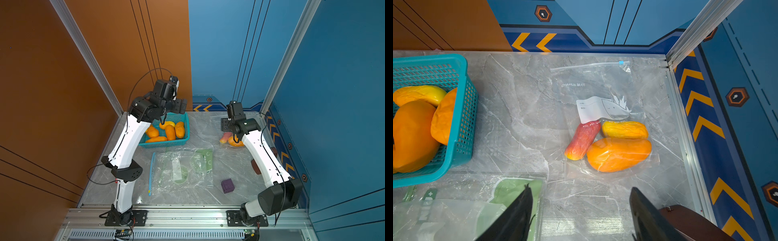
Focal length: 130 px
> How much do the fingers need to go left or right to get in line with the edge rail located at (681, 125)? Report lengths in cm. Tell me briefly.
My estimate is 30.7cm to the right.
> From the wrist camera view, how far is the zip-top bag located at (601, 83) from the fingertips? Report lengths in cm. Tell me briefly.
The gap is 38.3cm.
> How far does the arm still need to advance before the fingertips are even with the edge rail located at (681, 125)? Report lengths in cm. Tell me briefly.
The edge rail located at (681, 125): 30.3cm.
